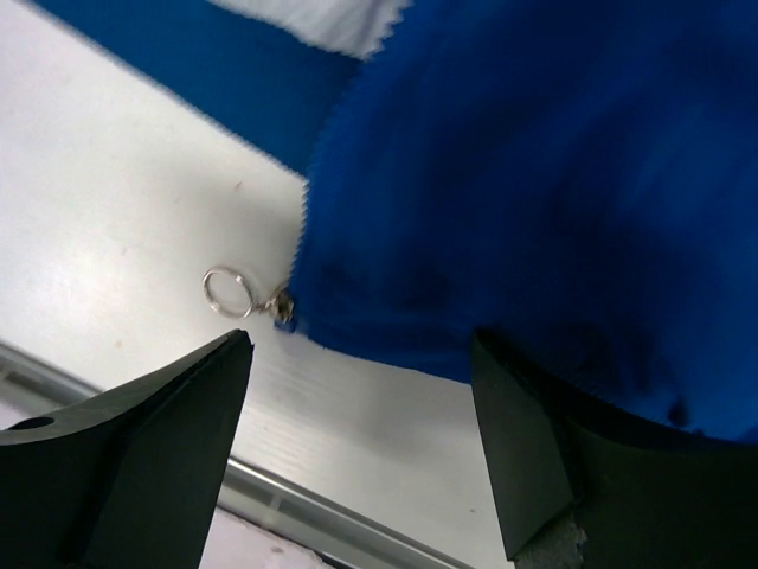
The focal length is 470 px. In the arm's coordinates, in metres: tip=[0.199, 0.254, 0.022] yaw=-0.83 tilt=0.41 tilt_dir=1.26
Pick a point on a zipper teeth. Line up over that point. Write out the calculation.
Zipper teeth: at (351, 94)
Spot straight below the gripper: (364, 330)
Error right in the image ~ -0.002 m
Error up in the image ~ 0.074 m
Image right, in the arm's axes = (cos(yaw), sin(yaw)) = (cos(-0.83), sin(-0.83)) = (0.675, -0.738)
Image up, in the arm's axes = (-sin(yaw), cos(yaw)) = (0.738, 0.675)
Move = error right * image right + error up * image up = -0.002 * (0.675, -0.738) + 0.074 * (0.738, 0.675) = (0.053, 0.051) m
Goal = tip + move = (0.199, 0.254) + (0.053, 0.051) = (0.252, 0.305) m
Distance to move = sqrt(0.053**2 + 0.051**2) = 0.074 m
Lined up already (within 0.02 m)? 0.074 >= 0.02, so no
